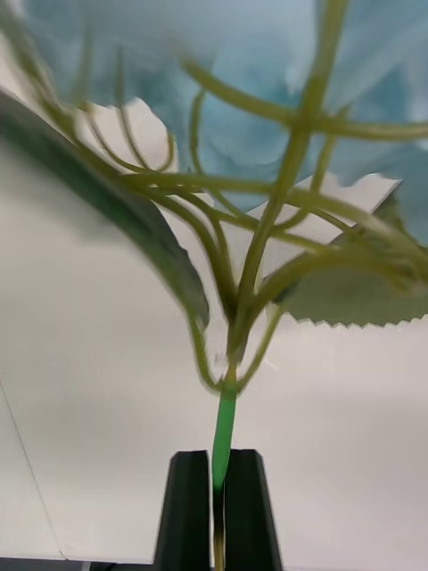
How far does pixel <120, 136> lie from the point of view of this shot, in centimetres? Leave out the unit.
19.1
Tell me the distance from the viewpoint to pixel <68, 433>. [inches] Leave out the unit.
10.3
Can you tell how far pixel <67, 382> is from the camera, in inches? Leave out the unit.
9.8
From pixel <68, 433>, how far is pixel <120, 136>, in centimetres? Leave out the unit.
21.3
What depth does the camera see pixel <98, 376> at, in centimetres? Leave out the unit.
24.3
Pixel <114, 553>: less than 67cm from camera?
Yes.
